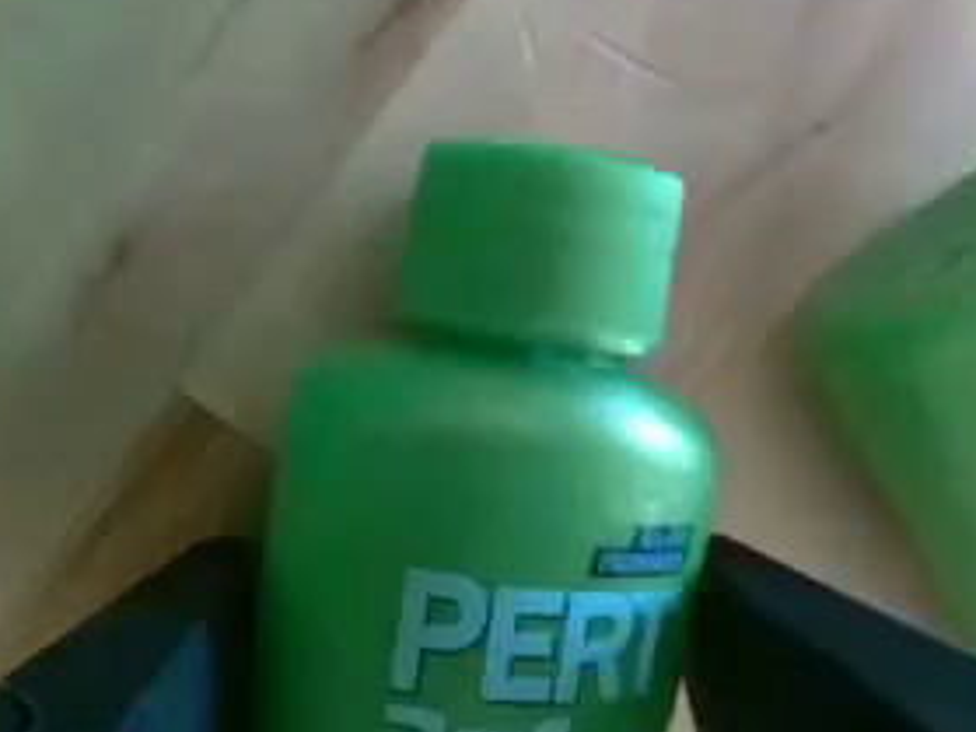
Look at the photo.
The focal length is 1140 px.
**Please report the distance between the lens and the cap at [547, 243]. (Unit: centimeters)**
I'd estimate 8.5 cm.

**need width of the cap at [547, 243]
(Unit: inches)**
About 0.6 in, judging by the image.

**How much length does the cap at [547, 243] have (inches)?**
My estimate is 0.8 in.

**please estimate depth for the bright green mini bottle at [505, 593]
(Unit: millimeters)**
About 82 mm.

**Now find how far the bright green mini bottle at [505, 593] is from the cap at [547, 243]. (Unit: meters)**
It's about 0.026 m.

